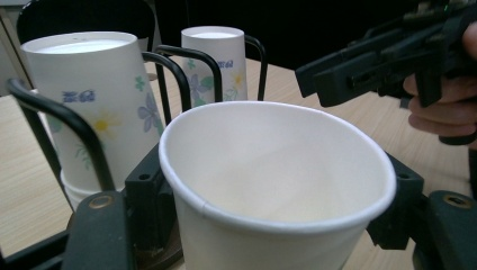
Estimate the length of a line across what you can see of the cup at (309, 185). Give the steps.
Real size ≈ 5.5 cm
Opposite edges: (170, 185), (396, 185)
Apparent size = 396 - 170 = 226 px
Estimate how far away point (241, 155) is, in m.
0.099
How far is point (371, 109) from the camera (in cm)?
40.2
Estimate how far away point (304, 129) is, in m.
0.094
